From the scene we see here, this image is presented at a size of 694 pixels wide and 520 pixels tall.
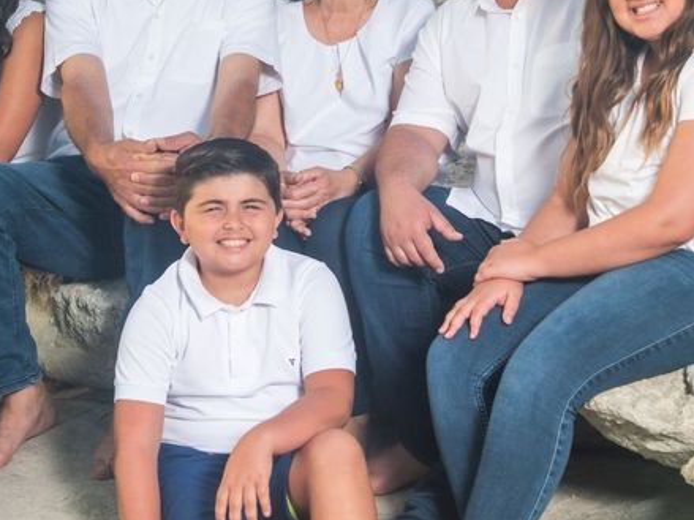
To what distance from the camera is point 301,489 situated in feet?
9.95

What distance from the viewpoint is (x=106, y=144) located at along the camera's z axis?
3.77 meters

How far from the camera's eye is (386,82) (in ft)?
13.3

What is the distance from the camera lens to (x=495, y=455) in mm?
2907

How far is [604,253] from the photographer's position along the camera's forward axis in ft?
9.96

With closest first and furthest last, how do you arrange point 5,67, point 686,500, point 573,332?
point 573,332
point 686,500
point 5,67

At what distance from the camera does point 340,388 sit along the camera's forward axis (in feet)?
10.4

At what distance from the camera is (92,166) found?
12.5 ft

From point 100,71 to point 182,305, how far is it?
1.15 metres

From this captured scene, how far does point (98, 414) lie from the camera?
169 inches

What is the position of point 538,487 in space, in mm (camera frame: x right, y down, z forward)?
(368, 439, 2910)

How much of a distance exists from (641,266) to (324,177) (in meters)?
1.00

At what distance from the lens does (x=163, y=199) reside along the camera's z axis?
11.9ft

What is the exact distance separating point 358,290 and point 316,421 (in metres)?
0.56

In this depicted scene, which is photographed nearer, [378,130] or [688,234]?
[688,234]

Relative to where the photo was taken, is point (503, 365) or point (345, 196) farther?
point (345, 196)

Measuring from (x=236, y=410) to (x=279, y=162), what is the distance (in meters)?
1.09

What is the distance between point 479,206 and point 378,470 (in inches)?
27.6

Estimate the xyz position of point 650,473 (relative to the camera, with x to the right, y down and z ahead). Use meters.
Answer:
(0.74, 0.52, 3.72)

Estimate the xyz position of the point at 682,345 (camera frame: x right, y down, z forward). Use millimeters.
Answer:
(663, 168, 2995)

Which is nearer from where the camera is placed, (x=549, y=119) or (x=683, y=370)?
(x=683, y=370)

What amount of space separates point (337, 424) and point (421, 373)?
0.47 m

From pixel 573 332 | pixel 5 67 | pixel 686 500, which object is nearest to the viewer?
pixel 573 332
